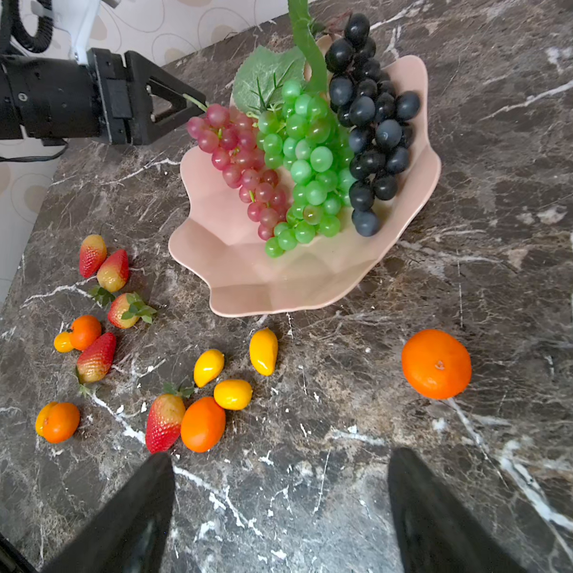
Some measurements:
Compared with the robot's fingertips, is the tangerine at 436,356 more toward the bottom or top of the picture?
top

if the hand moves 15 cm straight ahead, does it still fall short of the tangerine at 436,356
no

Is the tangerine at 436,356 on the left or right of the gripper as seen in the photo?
right

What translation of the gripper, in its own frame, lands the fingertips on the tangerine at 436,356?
right by 10.4 cm, down by 4.8 cm, forward by 10.5 cm

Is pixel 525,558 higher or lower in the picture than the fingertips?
lower

